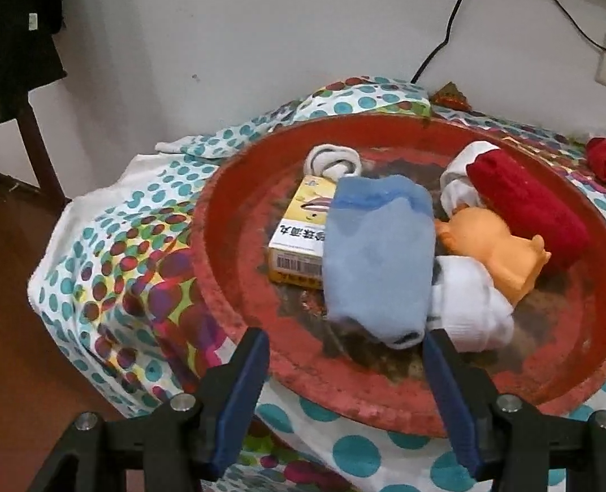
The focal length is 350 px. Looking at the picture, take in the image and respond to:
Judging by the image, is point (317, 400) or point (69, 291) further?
point (69, 291)

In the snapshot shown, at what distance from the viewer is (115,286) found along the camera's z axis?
37.3 centimetres

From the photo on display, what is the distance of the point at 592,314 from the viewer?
0.183 metres

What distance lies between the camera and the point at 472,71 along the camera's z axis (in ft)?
1.445

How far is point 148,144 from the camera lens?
829 mm

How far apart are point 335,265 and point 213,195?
110 millimetres

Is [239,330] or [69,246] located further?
[69,246]

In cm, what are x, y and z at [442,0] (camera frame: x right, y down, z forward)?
(19.5, -36.5, 38.8)

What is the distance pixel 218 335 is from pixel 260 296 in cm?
3.7

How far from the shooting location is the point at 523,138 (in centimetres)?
40.6

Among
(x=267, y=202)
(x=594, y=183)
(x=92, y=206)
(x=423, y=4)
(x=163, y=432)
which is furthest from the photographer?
(x=92, y=206)

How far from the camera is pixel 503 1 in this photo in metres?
0.347

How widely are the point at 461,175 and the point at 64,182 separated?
4.754 ft

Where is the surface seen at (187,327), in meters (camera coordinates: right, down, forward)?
(-0.071, 0.050, 0.201)

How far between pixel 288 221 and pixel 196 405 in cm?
15.6

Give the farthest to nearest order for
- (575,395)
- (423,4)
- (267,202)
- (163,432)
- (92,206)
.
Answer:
(92,206) > (423,4) > (267,202) > (575,395) > (163,432)

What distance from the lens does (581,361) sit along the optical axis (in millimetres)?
156

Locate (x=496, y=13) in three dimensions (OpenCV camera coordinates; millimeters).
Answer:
(271, -344, 365)

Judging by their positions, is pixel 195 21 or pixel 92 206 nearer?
pixel 92 206

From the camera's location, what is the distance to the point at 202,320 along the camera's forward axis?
0.200 metres

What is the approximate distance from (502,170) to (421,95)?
30.4 centimetres

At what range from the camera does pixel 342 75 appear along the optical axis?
0.535 m

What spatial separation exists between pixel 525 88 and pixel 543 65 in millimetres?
50
